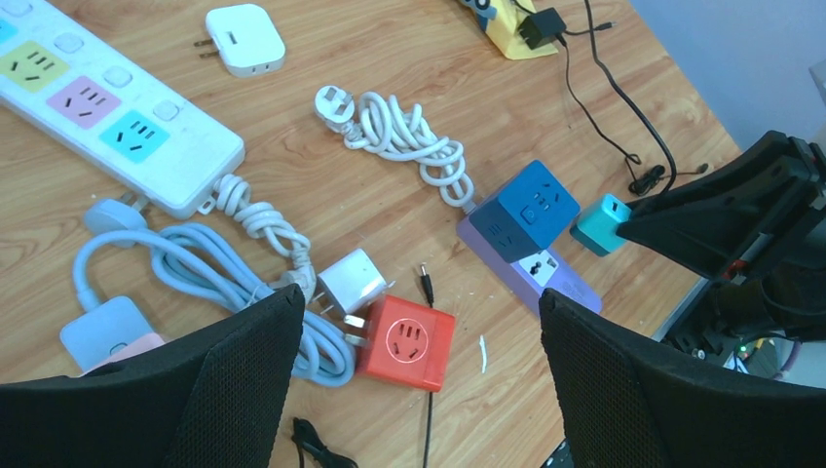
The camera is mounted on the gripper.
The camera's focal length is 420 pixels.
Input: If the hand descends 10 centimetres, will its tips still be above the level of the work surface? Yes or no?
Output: yes
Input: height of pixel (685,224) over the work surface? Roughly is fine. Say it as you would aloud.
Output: fifteen centimetres
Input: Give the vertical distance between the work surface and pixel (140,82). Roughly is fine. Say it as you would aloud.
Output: three centimetres
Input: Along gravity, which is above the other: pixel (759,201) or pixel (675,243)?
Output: pixel (759,201)
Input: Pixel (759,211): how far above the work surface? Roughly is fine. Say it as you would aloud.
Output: nineteen centimetres
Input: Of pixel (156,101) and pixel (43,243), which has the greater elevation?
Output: pixel (156,101)
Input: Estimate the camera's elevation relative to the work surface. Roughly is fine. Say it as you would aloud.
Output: thirty-six centimetres
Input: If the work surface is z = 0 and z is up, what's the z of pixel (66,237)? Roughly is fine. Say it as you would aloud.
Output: zero centimetres
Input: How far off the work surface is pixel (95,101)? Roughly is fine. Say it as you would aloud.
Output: three centimetres
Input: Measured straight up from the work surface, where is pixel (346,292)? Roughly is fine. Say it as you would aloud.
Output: three centimetres
